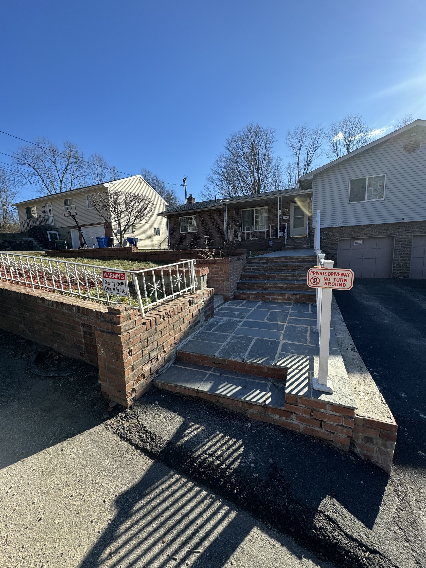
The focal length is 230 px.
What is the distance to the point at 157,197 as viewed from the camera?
21391 mm

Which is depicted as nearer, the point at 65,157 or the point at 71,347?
the point at 71,347

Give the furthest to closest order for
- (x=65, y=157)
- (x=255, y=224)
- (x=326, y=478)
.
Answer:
(x=65, y=157) > (x=255, y=224) > (x=326, y=478)

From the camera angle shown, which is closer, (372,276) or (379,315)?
(379,315)

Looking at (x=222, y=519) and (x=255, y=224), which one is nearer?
(x=222, y=519)

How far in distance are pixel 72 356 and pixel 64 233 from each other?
19.0 meters

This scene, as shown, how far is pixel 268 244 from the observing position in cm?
1151

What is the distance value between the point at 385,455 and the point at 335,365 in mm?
781

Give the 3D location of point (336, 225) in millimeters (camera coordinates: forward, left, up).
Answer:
(10680, -5727, 2700)

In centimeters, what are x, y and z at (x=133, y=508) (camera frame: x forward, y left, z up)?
(146, 51, -142)

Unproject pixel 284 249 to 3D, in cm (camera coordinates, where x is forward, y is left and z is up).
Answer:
(1109, -347, 169)

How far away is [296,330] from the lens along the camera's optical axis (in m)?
3.35

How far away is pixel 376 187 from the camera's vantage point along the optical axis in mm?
10016

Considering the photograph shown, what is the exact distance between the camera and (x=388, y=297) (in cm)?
668

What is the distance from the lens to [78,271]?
466 cm

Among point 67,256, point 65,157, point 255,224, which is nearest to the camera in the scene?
point 67,256

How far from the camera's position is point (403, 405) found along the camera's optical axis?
2.31 metres

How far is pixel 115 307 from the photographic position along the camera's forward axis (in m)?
2.26

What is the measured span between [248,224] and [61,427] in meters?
12.4

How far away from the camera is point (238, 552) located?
1.23m

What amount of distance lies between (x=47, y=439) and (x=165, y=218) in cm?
1789

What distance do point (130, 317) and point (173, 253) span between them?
13.5ft

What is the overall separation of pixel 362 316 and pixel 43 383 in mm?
5800
